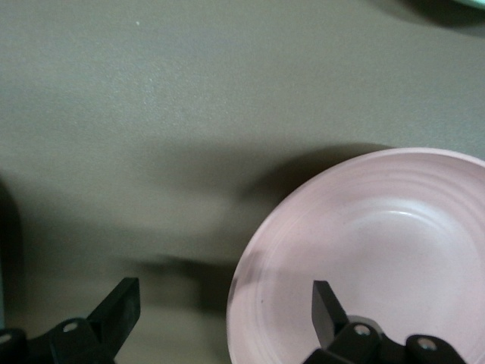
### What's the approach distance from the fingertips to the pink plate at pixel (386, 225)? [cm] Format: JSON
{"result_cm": 2.2}

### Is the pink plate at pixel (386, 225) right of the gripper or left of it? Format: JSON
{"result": "right"}

